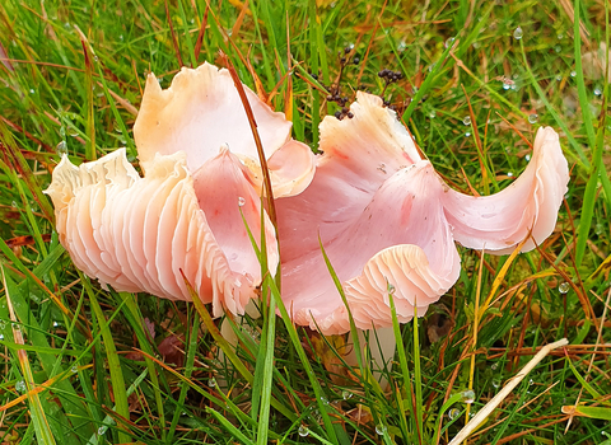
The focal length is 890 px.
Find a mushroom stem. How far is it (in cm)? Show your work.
Position in the image: (374, 350)
Edges: (372, 329), (382, 388)
Apparent size = √((382 - 372)² + (388 - 329)²) = 60 px
True size ≈ 1.2 cm
Depth = focal length · true size / apparent size = 890 · 1.2 / 60 = 17.8 cm
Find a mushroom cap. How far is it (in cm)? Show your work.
Position in the image: (396, 223)
Edges: (281, 256), (567, 172)
Apparent size = √((567 - 281)² + (256 - 172)²) = 298 px
True size ≈ 5.8 cm
Depth = focal length · true size / apparent size = 890 · 5.8 / 298 = 17.3 cm
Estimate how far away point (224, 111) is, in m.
0.182
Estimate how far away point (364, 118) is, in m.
0.180
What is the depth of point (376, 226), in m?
0.172
